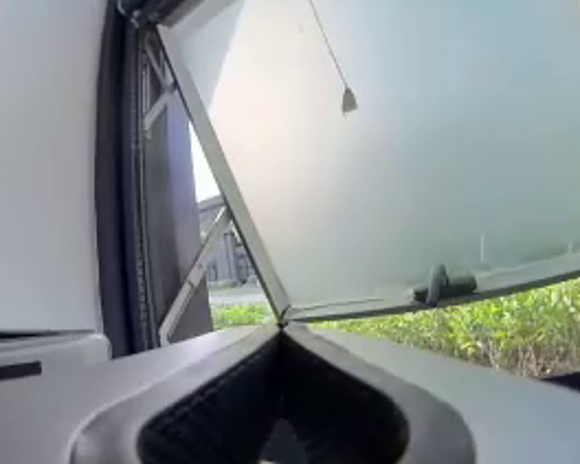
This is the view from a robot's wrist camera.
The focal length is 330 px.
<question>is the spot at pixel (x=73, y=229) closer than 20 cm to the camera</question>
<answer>No.</answer>
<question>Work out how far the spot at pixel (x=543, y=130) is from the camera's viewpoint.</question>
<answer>Around 46 cm.</answer>
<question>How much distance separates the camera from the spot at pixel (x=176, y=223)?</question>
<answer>Around 68 cm.</answer>
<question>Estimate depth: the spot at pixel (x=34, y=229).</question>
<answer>Around 47 cm.</answer>
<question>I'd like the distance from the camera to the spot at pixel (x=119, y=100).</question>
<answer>Around 60 cm.</answer>
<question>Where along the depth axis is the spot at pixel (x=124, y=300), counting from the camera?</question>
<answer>Around 55 cm.</answer>
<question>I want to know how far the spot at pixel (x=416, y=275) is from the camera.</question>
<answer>Around 66 cm.</answer>
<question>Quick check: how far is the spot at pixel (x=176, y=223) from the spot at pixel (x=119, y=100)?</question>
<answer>Around 28 cm.</answer>
